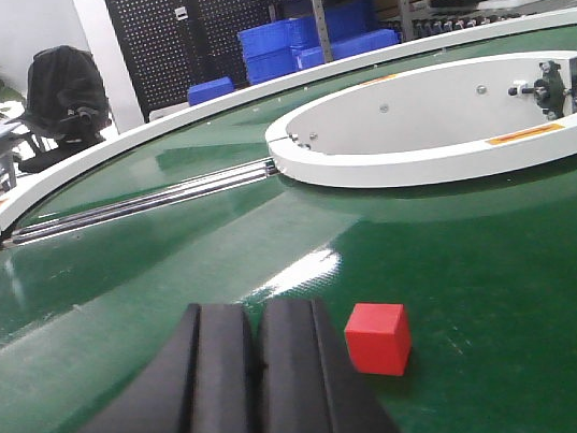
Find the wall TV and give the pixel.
I can't see the wall TV here.
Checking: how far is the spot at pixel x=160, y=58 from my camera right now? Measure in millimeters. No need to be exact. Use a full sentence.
The spot at pixel x=160, y=58 lies at roughly 4341 mm from the camera.
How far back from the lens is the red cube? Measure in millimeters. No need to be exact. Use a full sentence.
The red cube appears at a camera distance of 359 mm.
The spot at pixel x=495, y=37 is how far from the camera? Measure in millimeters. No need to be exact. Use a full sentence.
In this image, the depth of the spot at pixel x=495, y=37 is roughly 1581 mm.
